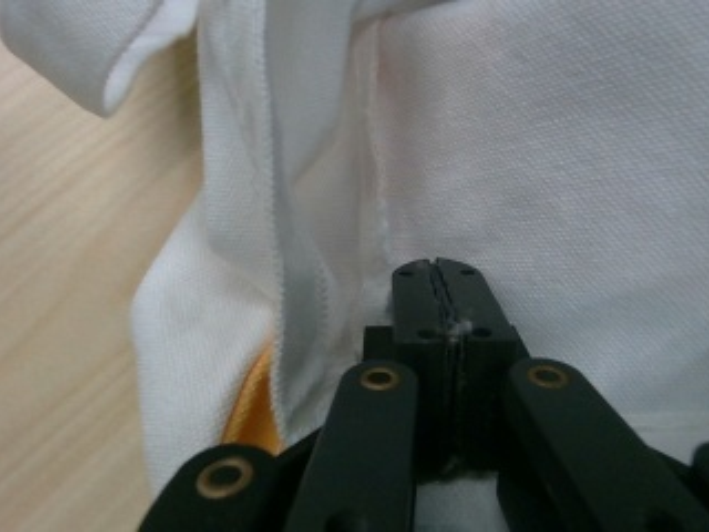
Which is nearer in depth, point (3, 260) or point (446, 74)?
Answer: Point (446, 74)
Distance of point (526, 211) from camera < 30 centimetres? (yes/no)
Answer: Yes
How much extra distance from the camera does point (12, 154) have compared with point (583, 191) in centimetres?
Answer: Approx. 8.1 centimetres
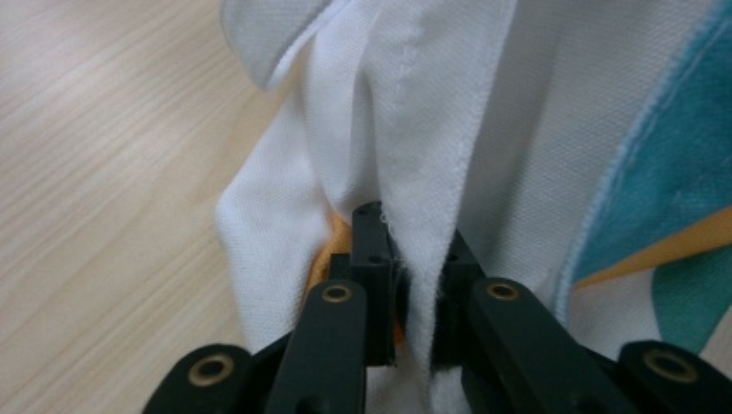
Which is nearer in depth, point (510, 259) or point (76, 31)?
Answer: Point (510, 259)
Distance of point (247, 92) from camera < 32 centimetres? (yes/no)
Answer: Yes
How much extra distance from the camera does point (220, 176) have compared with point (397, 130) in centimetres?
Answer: Approx. 6.5 centimetres
